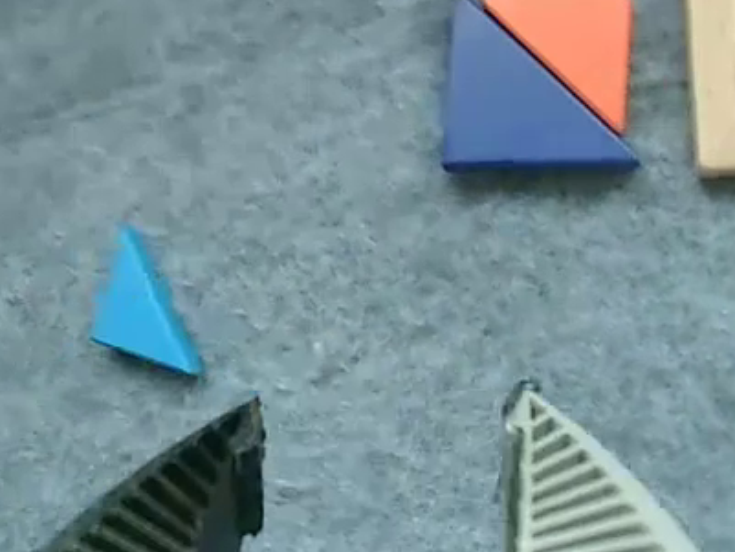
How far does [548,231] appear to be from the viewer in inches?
8.38

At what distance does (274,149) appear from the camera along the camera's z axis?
0.764 ft

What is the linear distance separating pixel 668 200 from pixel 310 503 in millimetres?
119

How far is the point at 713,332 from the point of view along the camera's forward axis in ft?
0.658

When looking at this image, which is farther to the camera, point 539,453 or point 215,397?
point 215,397

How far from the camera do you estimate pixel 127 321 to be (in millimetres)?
234

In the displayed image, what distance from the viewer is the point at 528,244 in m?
0.214

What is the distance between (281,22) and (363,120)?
3.8cm

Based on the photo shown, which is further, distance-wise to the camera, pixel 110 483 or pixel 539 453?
pixel 110 483

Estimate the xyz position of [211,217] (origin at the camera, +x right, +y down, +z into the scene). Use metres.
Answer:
(-0.045, -0.017, 0.236)

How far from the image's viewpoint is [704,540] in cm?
19.9

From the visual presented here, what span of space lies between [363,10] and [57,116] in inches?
3.93

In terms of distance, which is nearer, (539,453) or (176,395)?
(539,453)

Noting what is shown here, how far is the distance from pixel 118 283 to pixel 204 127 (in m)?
0.052

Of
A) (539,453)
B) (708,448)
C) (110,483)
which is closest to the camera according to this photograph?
(539,453)

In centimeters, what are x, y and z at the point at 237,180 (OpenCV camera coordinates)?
(-3.7, -2.7, 23.5)

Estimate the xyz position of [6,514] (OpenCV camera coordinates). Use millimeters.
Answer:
(-111, 73, 246)

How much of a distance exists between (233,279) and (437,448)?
0.073 meters

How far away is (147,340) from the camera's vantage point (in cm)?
23.2

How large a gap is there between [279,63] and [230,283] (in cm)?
6.4

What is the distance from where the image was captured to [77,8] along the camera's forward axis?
253mm

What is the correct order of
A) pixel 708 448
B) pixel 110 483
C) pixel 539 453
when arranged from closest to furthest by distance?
pixel 539 453, pixel 708 448, pixel 110 483

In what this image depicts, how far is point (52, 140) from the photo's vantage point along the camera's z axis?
9.92 inches
